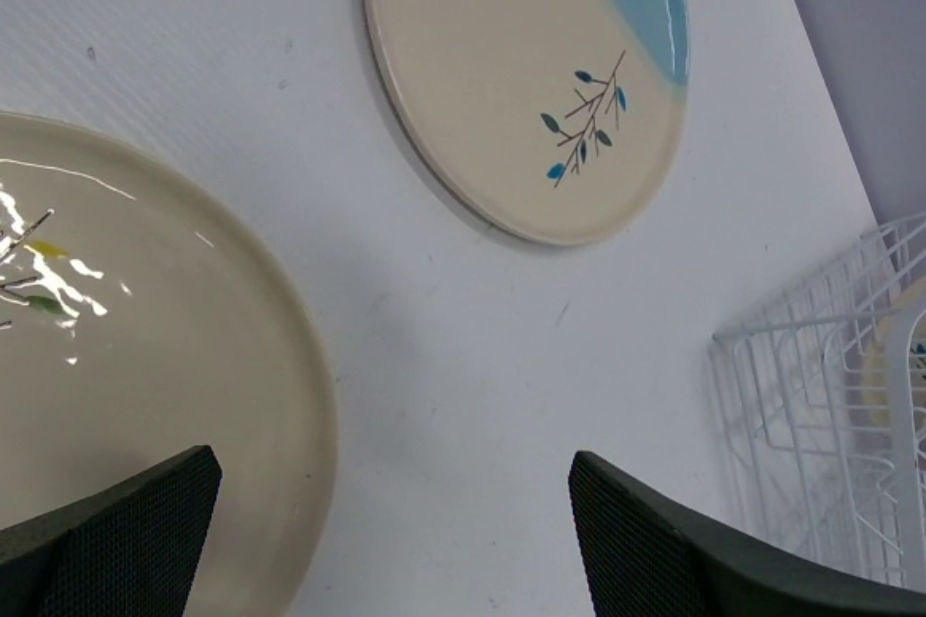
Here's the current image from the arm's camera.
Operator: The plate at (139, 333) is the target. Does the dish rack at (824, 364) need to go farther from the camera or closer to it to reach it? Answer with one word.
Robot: Closer.
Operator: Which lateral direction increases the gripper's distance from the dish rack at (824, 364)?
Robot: Left.
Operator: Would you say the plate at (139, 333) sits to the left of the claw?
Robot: Yep.
